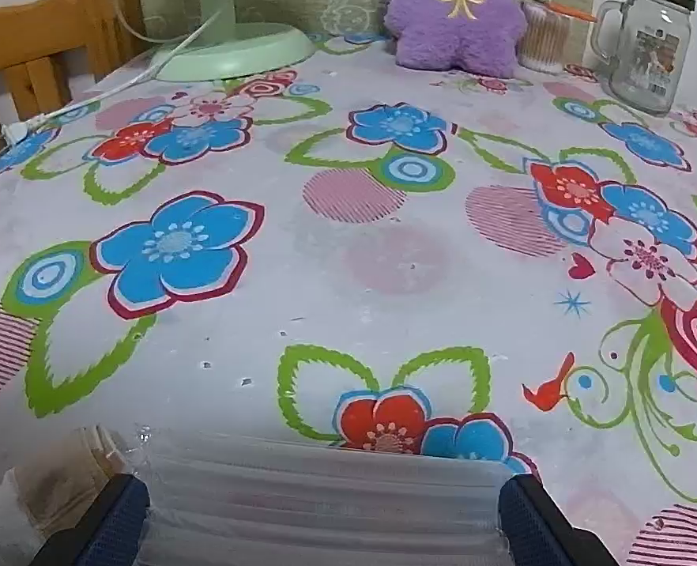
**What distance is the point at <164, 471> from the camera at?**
11.2 cm

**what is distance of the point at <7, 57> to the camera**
51.9 cm

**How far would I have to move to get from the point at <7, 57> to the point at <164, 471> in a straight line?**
71.0 cm

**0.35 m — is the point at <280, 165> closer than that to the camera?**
yep

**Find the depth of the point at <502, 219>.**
24.2 cm

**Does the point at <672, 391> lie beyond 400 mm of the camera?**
nope

